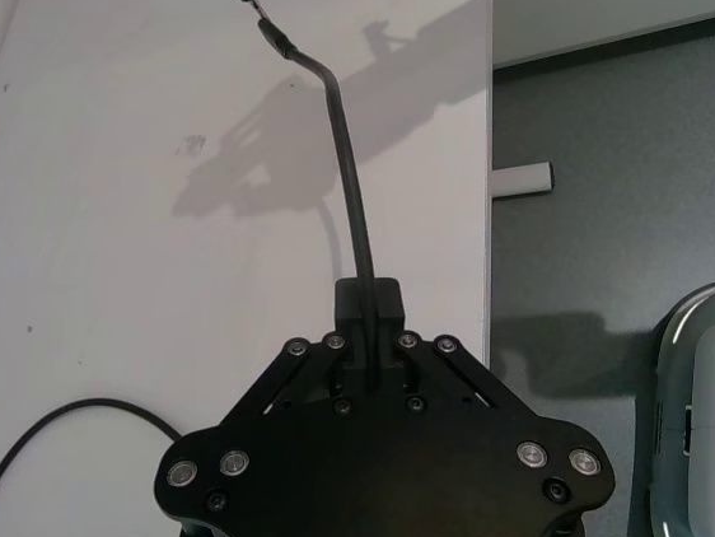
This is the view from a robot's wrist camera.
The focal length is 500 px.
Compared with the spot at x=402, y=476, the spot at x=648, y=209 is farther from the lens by 805 mm.
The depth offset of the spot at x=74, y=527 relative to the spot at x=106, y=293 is -83 mm.
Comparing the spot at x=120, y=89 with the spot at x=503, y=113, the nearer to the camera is the spot at x=120, y=89.
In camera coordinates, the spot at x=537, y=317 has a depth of 882 mm.
